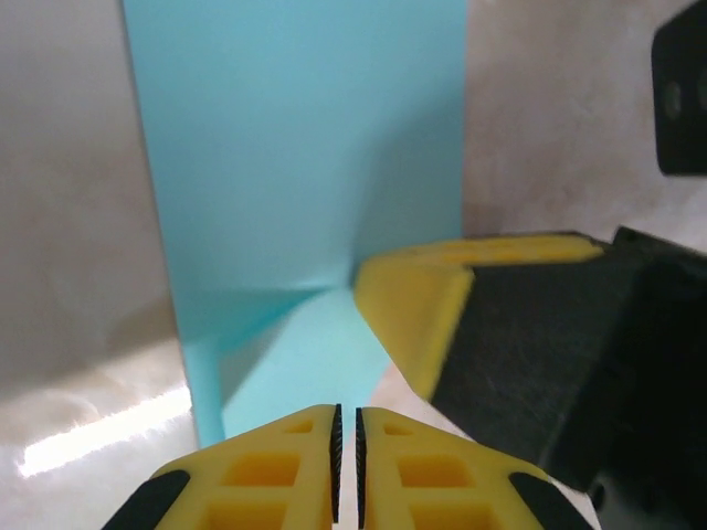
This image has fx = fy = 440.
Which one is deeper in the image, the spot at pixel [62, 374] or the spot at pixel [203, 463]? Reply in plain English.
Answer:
It would be the spot at pixel [62, 374].
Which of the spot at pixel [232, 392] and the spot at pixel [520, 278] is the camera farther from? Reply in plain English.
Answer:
I'd go with the spot at pixel [232, 392].
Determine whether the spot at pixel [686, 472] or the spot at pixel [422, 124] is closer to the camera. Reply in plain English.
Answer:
The spot at pixel [686, 472].
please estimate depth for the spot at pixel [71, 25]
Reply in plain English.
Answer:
The spot at pixel [71, 25] sits about 8.5 centimeters away.
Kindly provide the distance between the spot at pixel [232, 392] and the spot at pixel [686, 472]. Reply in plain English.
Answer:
approx 10.8 centimeters
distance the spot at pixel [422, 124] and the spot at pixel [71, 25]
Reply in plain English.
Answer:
I get 9.1 centimeters.
